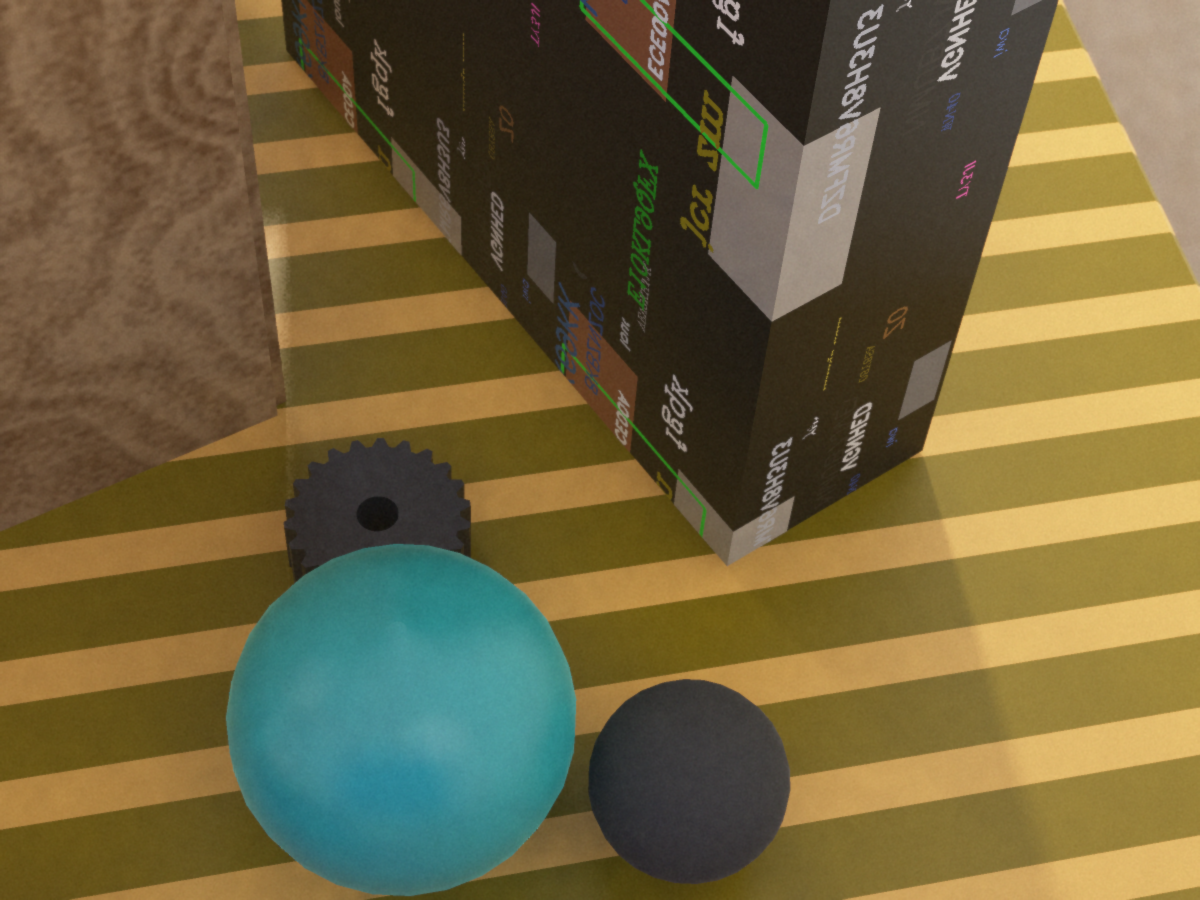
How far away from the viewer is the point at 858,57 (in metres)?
0.339

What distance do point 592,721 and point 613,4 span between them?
15.0cm

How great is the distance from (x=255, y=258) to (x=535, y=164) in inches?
2.50

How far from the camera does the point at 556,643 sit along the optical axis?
1.285ft

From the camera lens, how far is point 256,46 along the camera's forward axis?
546 millimetres

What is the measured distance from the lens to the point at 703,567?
45.8cm

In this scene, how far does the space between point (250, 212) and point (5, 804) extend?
0.428ft

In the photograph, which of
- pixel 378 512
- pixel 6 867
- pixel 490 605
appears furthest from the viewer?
pixel 378 512

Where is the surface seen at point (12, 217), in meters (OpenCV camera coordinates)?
(-0.110, -0.044, 0.387)

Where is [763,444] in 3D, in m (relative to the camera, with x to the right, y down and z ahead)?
(0.034, -0.001, 0.424)

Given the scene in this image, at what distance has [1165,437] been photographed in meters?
0.486

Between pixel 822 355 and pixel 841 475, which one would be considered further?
pixel 841 475

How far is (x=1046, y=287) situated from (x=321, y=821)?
0.786 feet

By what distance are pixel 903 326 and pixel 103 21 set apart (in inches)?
6.68

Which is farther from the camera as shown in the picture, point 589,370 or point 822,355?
point 589,370

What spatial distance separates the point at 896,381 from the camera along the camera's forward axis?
44.2 cm

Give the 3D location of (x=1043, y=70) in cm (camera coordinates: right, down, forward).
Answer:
(12.0, -10.2, 55.5)

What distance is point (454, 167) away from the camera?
48.4 centimetres

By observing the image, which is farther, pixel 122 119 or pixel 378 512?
pixel 378 512

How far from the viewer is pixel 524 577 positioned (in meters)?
0.455

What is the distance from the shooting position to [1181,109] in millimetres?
985

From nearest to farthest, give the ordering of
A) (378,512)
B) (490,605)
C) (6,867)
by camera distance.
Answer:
(490,605)
(6,867)
(378,512)

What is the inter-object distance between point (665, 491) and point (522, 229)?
68 mm
